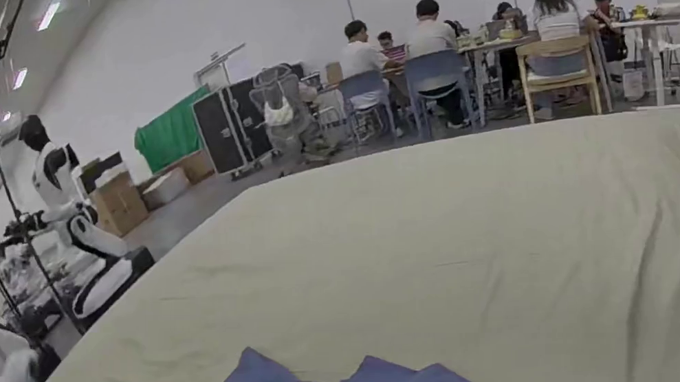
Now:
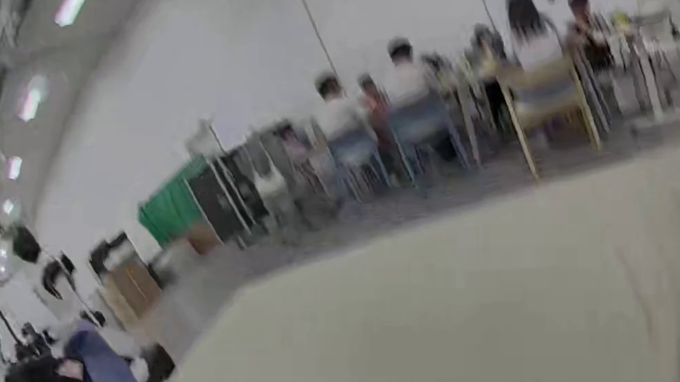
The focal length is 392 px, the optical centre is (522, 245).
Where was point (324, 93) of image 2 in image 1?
[350, 34]
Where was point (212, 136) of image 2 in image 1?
[222, 70]
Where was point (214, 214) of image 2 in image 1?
[214, 142]
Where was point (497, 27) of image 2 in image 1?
[521, 6]
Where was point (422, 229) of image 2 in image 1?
[433, 146]
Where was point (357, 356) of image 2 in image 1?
[364, 221]
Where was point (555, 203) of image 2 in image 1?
[559, 133]
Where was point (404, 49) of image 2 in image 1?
[431, 9]
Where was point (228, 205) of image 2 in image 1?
[230, 135]
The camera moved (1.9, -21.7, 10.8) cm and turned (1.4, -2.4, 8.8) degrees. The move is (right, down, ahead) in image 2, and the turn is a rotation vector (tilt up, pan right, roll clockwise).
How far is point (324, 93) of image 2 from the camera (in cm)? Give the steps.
Same point in image 1: (350, 34)
Lens distortion: too large to triangulate
Depth ≈ 303.0 cm
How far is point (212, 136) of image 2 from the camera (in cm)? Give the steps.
Same point in image 1: (222, 70)
Lens distortion: too large to triangulate
Depth ≈ 592.7 cm
